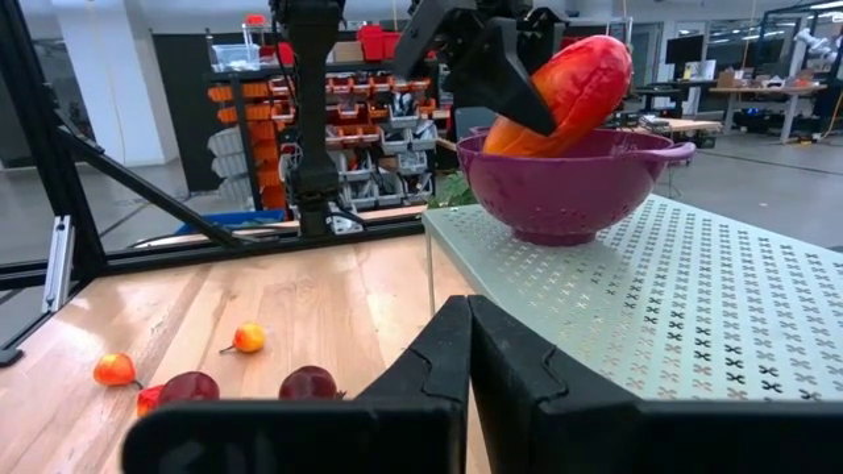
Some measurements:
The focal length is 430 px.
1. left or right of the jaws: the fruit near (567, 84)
Right.
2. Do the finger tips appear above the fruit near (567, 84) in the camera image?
No.
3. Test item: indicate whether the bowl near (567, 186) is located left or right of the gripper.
Right.
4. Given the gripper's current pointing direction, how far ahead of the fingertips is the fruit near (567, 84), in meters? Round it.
Approx. 0.20 meters.
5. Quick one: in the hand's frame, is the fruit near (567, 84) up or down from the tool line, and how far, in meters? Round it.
0.05 meters up.
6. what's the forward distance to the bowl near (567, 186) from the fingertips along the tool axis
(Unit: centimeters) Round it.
Approx. 15 centimeters.
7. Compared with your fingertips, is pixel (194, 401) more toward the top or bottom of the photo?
Bottom.
